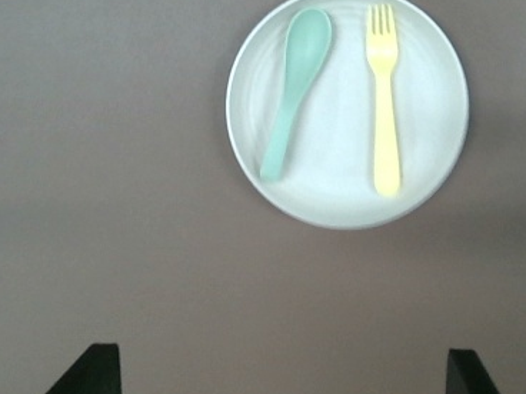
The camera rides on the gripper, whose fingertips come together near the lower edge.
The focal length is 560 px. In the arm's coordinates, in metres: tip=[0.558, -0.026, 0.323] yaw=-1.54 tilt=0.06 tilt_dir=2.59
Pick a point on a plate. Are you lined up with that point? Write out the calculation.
Plate: pixel (325, 189)
Spot straight below the gripper: (319, 190)
Offset right in the picture ≈ 0.004 m
Offset up in the picture ≈ 0.001 m
Picture right, in the arm's axes = (cos(yaw), sin(yaw)) = (cos(-1.54), sin(-1.54)) = (0.031, -1.000)
Picture up, in the arm's axes = (-sin(yaw), cos(yaw)) = (1.000, 0.031)
Move = offset right × picture right + offset up × picture up = 0.004 × (0.031, -1.000) + 0.001 × (1.000, 0.031) = (0.001, -0.004) m
Target = tip + move = (0.558, -0.026) + (0.001, -0.004) = (0.559, -0.030) m
Distance to move = √(0.001² + (-0.004)²) = 0.004 m
Lined up (within 0.02 m)? 0.004 < 0.02, so yes
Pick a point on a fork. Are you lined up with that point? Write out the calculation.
Fork: pixel (382, 50)
Spot straight below the gripper: (319, 190)
Offset right in the picture ≈ 0.055 m
Offset up in the picture ≈ 0.118 m
Picture right, in the arm's axes = (cos(yaw), sin(yaw)) = (cos(-1.54), sin(-1.54)) = (0.031, -1.000)
Picture up, in the arm's axes = (-sin(yaw), cos(yaw)) = (1.000, 0.031)
Move = offset right × picture right + offset up × picture up = 0.055 × (0.031, -1.000) + 0.118 × (1.000, 0.031) = (0.120, -0.051) m
Target = tip + move = (0.558, -0.026) + (0.120, -0.051) = (0.678, -0.077) m
Distance to move = √(0.120² + (-0.051)²) = 0.130 m
Lined up (within 0.02 m)? 0.130 ≥ 0.02, so no
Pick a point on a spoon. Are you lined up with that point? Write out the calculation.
Spoon: pixel (309, 32)
Spot straight below the gripper: (319, 190)
Offset right in the picture ≈ -0.006 m
Offset up in the picture ≈ 0.134 m
Picture right, in the arm's axes = (cos(yaw), sin(yaw)) = (cos(-1.54), sin(-1.54)) = (0.031, -1.000)
Picture up, in the arm's axes = (-sin(yaw), cos(yaw)) = (1.000, 0.031)
Move = offset right × picture right + offset up × picture up = -0.006 × (0.031, -1.000) + 0.134 × (1.000, 0.031) = (0.134, 0.010) m
Target = tip + move = (0.558, -0.026) + (0.134, 0.010) = (0.692, -0.016) m
Distance to move = √(0.134² + 0.010²) = 0.134 m
Lined up (within 0.02 m)? 0.134 ≥ 0.02, so no
